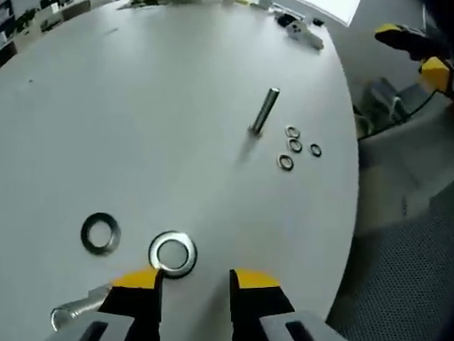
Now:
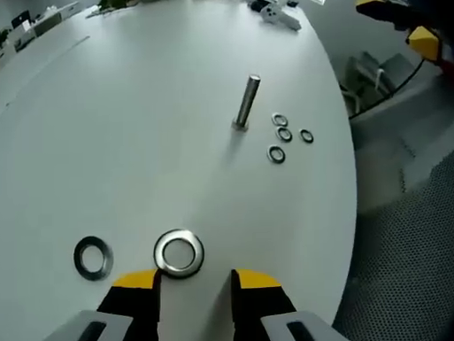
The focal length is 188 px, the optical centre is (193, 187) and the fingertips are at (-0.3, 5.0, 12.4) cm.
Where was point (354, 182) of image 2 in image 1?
[355, 198]
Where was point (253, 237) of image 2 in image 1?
[253, 239]
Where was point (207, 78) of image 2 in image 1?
[229, 84]
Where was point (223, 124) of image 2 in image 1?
[239, 128]
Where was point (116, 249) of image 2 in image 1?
[123, 228]
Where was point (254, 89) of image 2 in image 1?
[272, 100]
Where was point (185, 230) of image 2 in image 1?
[181, 232]
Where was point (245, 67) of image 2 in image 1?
[265, 78]
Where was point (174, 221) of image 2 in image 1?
[177, 220]
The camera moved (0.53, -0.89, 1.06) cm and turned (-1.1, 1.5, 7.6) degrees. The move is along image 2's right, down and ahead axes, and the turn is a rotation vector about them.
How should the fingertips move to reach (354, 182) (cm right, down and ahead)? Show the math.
In image 1: (355, 198)
Lens distortion: too large to triangulate
Estimated depth ≈ 16.1 cm
Right of the camera ≈ 19.1 cm
Down from the camera ≈ -0.6 cm
From the fingertips = (right, down, depth) − fingertips = (19.1, -0.6, 16.1) − (-0.3, 5.0, 12.4) = (19.4, -5.6, 3.7) cm
Between the fingers? no
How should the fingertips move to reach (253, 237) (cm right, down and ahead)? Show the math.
In image 1: (253, 239)
Lens distortion: too large to triangulate
Estimated depth ≈ 13.9 cm
Right of the camera ≈ 4.7 cm
Down from the camera ≈ 4.0 cm
From the fingertips = (right, down, depth) − fingertips = (4.7, 4.0, 13.9) − (-0.3, 5.0, 12.4) = (5.0, -1.0, 1.5) cm
Between the fingers? maybe
